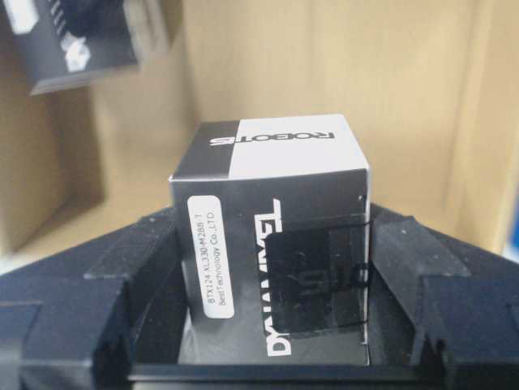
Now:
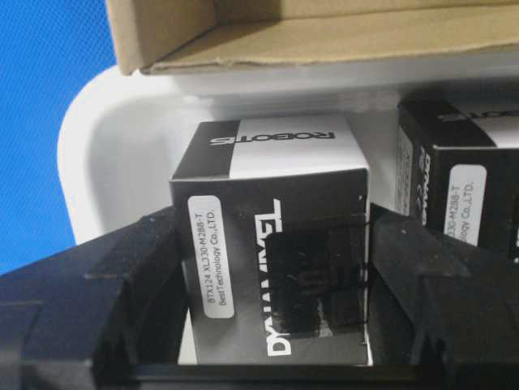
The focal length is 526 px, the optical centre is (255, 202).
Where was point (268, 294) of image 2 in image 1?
moved
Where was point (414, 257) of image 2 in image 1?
on the gripper
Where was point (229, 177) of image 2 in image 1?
moved
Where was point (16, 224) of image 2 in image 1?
out of view
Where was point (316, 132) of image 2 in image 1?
moved
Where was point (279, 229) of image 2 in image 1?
moved
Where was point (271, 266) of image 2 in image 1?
moved
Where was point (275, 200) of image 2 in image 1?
moved
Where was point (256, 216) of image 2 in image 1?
moved
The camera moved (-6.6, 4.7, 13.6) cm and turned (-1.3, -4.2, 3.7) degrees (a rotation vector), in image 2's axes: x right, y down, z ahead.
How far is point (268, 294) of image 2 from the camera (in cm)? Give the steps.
Match in image 1: it moved, so can't triangulate
Depth by eye ≈ 13.7 cm
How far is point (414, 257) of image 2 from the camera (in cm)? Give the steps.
Match in image 1: it moves with the camera, so can't triangulate
Depth by eye ≈ 10.3 cm
